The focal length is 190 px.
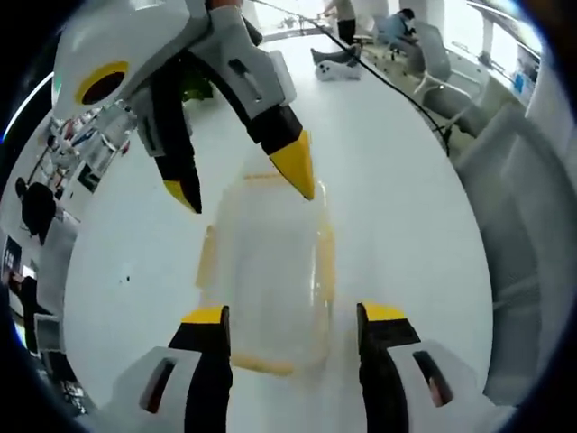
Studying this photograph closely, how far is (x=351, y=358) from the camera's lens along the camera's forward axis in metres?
0.15

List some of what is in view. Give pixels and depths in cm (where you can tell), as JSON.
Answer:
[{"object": "white table", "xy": [397, 225], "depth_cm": 21.5}, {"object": "clear plastic container", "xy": [271, 262]}, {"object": "black cable", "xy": [397, 90]}]

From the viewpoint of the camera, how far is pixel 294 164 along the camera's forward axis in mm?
101

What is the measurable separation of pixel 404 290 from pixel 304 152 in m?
0.18

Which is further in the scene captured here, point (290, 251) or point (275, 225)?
point (275, 225)

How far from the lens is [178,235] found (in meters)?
0.27

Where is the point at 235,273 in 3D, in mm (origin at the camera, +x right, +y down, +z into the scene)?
(-72, 70, 223)

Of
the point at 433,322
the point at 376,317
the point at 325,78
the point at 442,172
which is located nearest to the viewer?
the point at 376,317

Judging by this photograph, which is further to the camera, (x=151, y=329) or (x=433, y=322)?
(x=151, y=329)

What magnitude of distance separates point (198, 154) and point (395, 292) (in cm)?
43.1

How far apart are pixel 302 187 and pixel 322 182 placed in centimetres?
16.6

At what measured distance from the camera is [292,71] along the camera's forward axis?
533 millimetres

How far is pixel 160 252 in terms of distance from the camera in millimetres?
261

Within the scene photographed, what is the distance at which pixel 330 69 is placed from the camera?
16.73 inches

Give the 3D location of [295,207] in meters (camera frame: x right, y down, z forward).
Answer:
(0.002, -0.013, 0.255)

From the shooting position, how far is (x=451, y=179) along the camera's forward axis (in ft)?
0.75

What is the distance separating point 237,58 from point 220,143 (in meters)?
0.34

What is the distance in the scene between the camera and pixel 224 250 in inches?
9.50
